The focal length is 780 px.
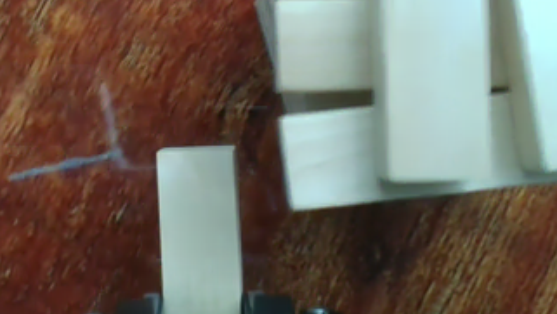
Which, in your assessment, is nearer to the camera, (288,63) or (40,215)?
(288,63)

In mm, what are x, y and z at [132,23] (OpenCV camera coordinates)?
(-54, -50, 287)

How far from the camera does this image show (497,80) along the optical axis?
0.675ft

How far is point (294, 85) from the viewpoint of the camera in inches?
8.05

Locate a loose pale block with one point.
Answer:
(198, 242)

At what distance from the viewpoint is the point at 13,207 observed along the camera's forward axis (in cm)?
28.5

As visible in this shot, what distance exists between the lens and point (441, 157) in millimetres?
194

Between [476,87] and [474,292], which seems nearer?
[476,87]

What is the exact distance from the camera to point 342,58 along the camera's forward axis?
205 millimetres

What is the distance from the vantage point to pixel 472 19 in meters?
0.193

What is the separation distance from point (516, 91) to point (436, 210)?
0.104 m

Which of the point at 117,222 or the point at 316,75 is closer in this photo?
the point at 316,75

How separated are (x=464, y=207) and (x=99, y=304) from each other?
0.139 m

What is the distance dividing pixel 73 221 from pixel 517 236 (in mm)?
164

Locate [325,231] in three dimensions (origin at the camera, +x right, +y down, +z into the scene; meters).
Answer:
(0.017, 0.027, 0.296)

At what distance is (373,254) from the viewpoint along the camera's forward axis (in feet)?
0.978

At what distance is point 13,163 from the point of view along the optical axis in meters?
0.285

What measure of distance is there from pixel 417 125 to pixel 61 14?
0.500 ft
